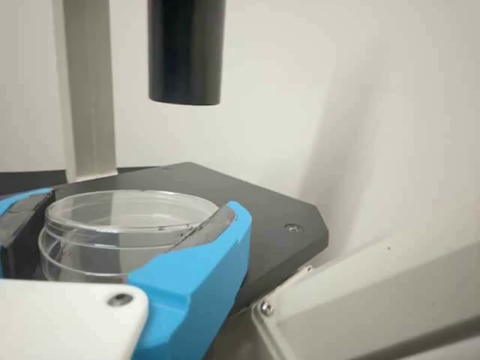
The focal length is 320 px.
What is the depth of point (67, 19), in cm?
26.7
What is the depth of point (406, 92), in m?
0.283
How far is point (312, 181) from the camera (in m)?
0.376
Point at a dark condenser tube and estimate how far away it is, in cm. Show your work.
Location: (185, 28)
Endpoints: (149, 52), (221, 52)
Apparent size = 221 - 149 = 72 px
Real size ≈ 4.0 cm
Distance from the camera = focal length * real size / apparent size = 320 * 4.0 / 72 = 17.8 cm
